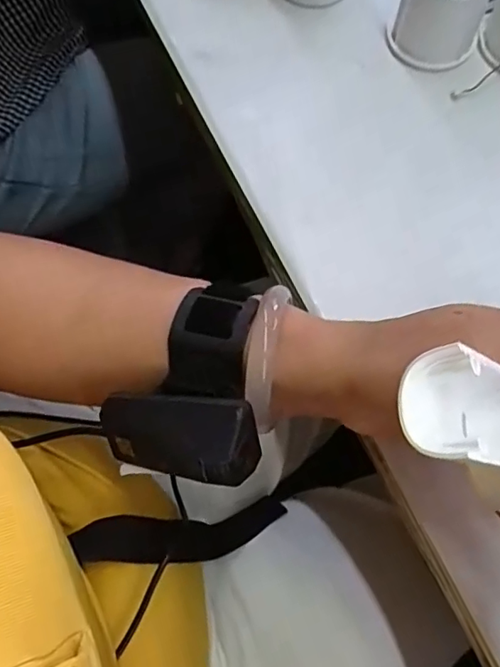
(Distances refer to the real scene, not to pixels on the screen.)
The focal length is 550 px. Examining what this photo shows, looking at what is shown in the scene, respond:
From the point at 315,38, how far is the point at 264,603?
39.1 centimetres

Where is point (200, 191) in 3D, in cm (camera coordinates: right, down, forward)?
(-6.6, -19.3, 74.9)

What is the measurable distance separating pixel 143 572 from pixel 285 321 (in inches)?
6.77

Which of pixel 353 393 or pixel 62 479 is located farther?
pixel 62 479

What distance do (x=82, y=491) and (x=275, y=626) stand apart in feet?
0.53

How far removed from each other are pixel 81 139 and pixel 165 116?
0.14 metres

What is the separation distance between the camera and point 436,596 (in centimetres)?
38.5

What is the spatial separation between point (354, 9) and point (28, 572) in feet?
1.23

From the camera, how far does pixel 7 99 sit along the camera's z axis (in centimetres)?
52.2

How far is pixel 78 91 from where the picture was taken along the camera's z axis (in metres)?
0.56

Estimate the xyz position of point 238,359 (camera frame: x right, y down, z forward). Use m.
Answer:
(-0.004, 0.012, 0.237)

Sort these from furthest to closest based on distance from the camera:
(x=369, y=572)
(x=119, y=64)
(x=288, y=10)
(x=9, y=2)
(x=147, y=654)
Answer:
(x=119, y=64) → (x=9, y=2) → (x=369, y=572) → (x=288, y=10) → (x=147, y=654)

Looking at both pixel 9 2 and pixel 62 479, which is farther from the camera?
pixel 9 2

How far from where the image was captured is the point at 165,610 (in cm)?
33.4

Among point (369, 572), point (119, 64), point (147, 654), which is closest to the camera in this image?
point (147, 654)

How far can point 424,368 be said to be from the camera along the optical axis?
170mm

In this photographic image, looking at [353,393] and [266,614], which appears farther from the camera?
[266,614]

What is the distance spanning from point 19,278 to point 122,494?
0.15 m

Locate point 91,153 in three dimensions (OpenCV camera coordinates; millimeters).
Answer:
(-161, -184, 566)

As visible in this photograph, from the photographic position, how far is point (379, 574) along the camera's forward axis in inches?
16.11

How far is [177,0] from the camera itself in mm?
370

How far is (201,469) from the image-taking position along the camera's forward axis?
0.724 feet

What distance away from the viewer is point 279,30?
371 mm
